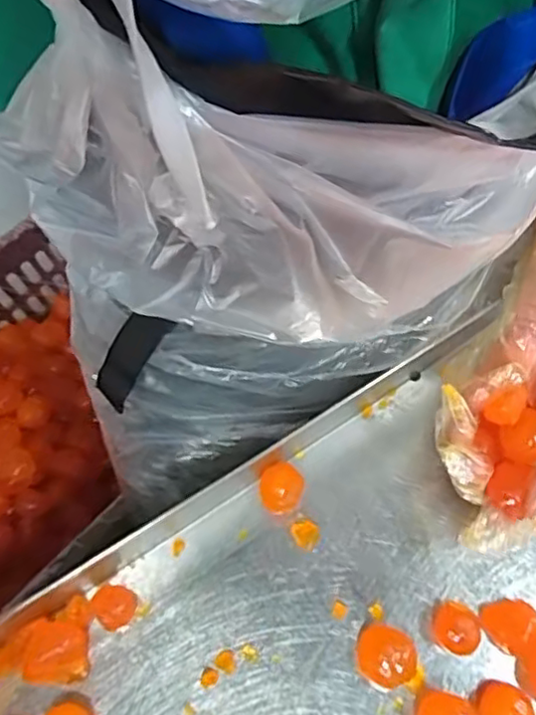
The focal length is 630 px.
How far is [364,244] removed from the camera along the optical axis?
216 millimetres

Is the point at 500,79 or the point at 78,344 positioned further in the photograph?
the point at 78,344

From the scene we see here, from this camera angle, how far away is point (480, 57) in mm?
186

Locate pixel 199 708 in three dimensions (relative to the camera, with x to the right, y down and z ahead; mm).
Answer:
(-34, 184, 370)

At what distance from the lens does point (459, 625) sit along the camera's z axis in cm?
36.5

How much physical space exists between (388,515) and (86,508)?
1.332 feet

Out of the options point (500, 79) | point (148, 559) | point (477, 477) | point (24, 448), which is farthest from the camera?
point (24, 448)

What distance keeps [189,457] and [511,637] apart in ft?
0.728

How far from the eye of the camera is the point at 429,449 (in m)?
0.416

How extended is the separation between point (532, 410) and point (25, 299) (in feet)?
1.843

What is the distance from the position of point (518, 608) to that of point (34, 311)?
0.585m

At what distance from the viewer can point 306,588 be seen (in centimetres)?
38.8

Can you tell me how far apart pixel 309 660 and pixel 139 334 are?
20.4cm

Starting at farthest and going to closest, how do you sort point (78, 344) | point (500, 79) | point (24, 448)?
point (24, 448) > point (78, 344) > point (500, 79)

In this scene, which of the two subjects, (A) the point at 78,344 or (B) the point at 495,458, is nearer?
(B) the point at 495,458

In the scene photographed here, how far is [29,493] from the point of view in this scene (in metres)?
0.677

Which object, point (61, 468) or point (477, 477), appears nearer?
point (477, 477)

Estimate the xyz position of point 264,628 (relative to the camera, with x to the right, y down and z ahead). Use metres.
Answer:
(0.000, 0.150, 0.382)

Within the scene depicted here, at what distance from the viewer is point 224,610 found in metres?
0.388

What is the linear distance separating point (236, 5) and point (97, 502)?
0.645 m

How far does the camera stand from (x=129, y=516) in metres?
0.536

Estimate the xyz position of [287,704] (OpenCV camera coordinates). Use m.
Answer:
(0.013, 0.183, 0.368)

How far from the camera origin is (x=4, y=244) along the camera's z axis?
2.117ft
